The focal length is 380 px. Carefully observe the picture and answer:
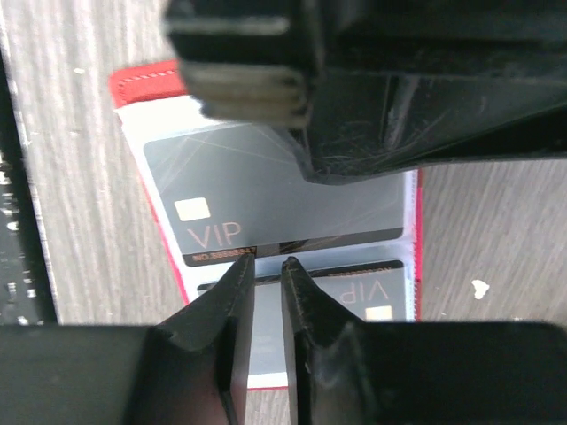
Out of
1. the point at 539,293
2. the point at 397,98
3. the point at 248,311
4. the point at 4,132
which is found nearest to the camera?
the point at 397,98

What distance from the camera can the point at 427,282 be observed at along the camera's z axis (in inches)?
6.59

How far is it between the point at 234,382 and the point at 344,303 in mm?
87

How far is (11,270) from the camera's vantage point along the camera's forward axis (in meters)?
0.167

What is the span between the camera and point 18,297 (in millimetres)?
173

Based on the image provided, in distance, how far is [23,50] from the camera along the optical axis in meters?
0.126

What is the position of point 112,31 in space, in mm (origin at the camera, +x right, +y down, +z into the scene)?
(-56, -59, 123)

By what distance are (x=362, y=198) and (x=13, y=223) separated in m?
0.143

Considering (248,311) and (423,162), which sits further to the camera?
(248,311)

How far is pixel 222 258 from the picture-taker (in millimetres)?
149

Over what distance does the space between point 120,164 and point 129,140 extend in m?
0.023

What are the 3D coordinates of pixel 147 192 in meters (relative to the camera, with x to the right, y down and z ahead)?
(-0.052, -0.008, 0.146)

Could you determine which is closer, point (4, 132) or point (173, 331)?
point (173, 331)

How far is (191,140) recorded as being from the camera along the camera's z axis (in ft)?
0.406

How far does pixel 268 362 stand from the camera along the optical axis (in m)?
0.175

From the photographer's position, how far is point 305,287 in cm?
10.6

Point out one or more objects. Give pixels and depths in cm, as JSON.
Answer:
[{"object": "grey VIP card", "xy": [258, 190], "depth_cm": 13.4}]

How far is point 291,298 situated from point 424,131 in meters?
0.052
